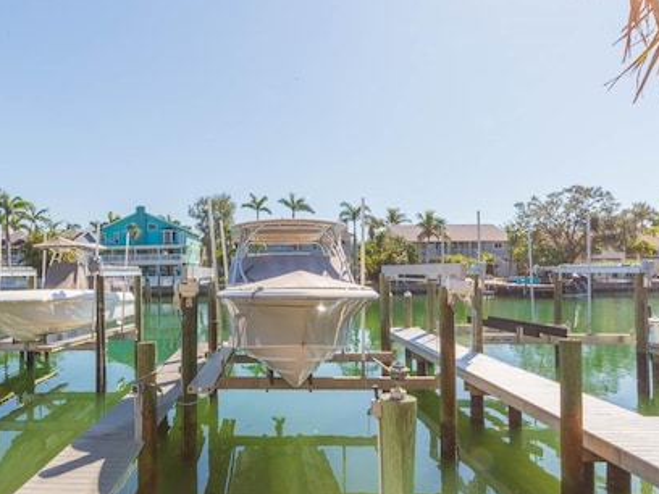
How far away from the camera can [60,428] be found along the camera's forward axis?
9.23 meters

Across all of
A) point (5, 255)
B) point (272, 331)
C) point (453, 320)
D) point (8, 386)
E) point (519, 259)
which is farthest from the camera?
point (519, 259)

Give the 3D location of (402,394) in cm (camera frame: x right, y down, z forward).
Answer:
(54, 113, 377)

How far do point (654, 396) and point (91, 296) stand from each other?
14.1m

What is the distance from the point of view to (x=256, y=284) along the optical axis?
6996 millimetres

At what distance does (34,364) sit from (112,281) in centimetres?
366

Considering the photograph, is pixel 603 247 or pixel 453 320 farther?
pixel 603 247

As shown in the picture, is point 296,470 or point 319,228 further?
point 319,228

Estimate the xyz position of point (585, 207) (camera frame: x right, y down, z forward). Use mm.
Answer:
(26115, -3828, 56095)

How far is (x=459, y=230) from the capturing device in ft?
237

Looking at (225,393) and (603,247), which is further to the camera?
(603,247)

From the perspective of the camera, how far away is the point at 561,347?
583 centimetres

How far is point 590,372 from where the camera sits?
50.5ft

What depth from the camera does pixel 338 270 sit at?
337 inches

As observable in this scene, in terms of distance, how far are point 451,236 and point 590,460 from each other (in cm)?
6459

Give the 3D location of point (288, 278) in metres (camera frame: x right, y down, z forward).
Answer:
(-0.64, 0.48, 7.26)

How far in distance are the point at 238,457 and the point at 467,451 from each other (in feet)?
13.1

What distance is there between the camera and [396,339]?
14.1m

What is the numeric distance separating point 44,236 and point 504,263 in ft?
182

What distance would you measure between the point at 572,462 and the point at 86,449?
19.0ft

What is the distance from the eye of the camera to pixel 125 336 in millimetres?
12472

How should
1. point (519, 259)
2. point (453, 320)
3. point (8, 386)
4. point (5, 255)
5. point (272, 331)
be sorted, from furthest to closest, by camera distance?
point (519, 259), point (5, 255), point (8, 386), point (453, 320), point (272, 331)

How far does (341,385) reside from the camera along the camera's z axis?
303 inches
